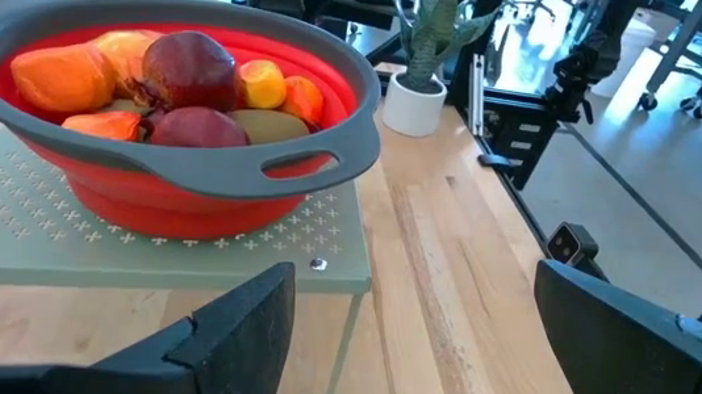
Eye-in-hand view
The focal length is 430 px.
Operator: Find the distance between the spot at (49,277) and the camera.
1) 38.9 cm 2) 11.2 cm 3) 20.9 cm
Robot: 3
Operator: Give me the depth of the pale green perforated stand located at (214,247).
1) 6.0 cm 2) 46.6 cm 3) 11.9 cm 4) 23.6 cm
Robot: 4
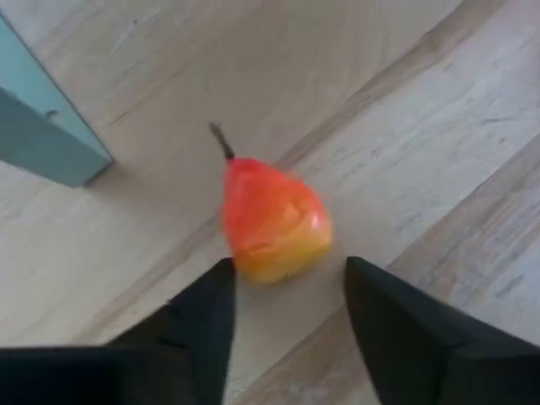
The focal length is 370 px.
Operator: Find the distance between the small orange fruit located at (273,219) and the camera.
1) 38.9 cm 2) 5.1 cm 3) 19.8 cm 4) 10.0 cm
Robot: 4
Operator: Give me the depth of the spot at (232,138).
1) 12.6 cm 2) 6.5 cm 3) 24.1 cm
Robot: 1
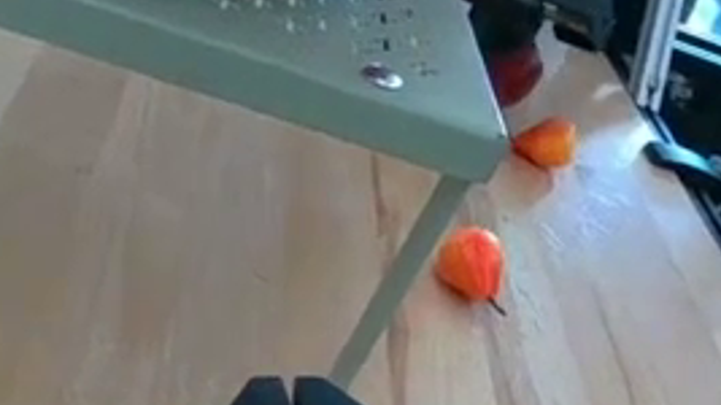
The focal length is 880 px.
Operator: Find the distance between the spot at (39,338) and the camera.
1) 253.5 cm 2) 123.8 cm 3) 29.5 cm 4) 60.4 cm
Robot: 3
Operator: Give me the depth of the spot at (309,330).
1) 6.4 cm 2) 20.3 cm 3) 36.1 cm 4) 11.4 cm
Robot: 3
